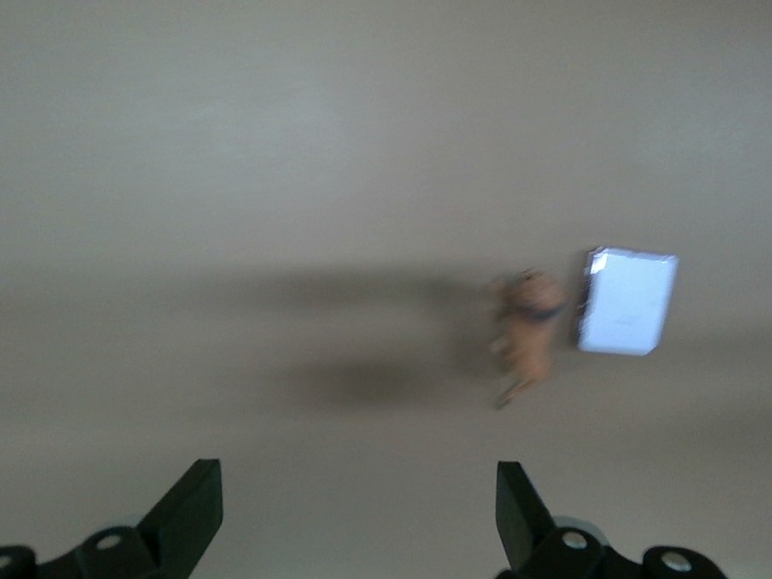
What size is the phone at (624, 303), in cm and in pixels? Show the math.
Actual size ~ 9.2 cm
Endpoints: (617, 354), (632, 251)
Apparent size = sqrt((632 - 617)**2 + (354 - 251)**2) = 104 px
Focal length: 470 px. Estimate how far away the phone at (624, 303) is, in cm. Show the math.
Depth = focal length * actual size / apparent size = 470 * 9.2 / 104 = 41.6 cm
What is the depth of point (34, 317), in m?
0.335
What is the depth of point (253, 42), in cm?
32.3
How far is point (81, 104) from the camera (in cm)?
31.3
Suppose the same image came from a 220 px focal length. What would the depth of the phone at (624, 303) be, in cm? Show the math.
Depth = focal length * actual size / apparent size = 220 * 9.2 / 104 = 19.5 cm
